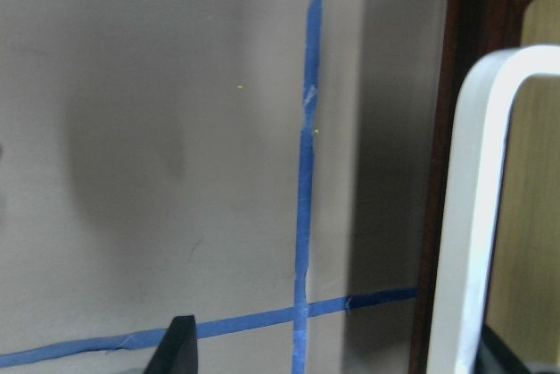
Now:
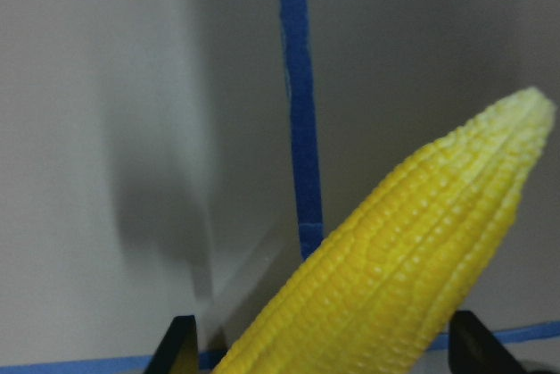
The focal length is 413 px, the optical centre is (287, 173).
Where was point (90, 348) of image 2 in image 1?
out of view
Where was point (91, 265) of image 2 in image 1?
out of view
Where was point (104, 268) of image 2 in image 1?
out of view
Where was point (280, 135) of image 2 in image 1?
out of view
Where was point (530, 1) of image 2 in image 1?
[11, 88]
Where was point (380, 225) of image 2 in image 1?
out of view
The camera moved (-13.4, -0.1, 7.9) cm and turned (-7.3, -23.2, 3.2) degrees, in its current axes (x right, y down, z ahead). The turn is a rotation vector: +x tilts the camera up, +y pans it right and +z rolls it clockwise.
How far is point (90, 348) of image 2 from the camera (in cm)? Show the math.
Match in image 1: out of view, so can't triangulate
Depth ≈ 18.1 cm
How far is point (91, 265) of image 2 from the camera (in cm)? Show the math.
Match in image 1: out of view, so can't triangulate
Depth ≈ 17.1 cm
